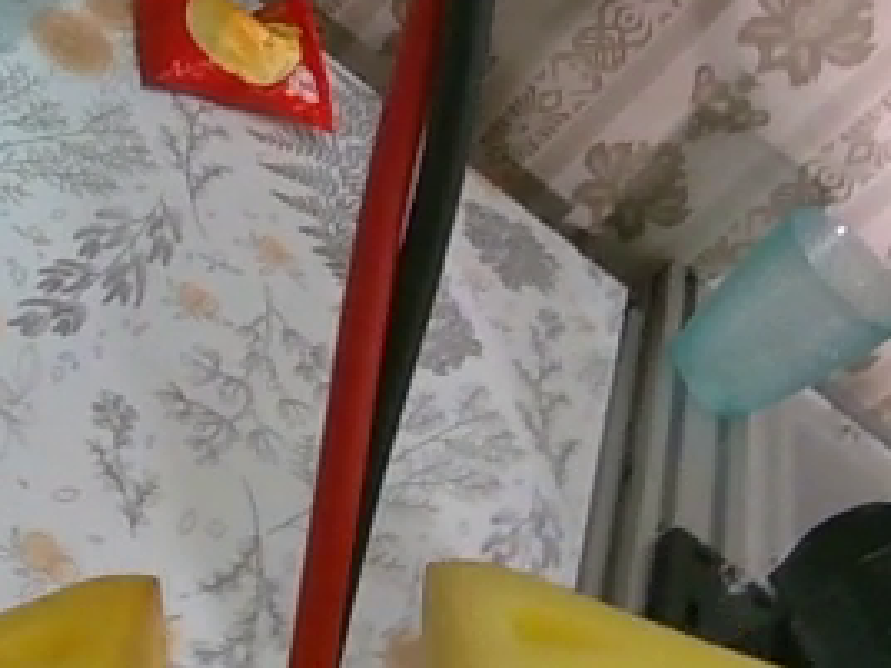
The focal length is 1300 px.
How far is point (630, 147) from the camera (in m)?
0.73
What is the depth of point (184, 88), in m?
0.60
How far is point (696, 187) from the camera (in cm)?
72.9
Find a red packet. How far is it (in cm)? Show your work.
Pixel: (204, 48)
Edge pixels: (136, 17), (326, 64)
Span in pixels = √((326 − 136)² + (64 − 17)²) = 196 px
True span ≈ 9.7 cm
Depth = focal length × true span ÷ span in pixels = 1300 × 9.7 ÷ 196 = 64.3 cm
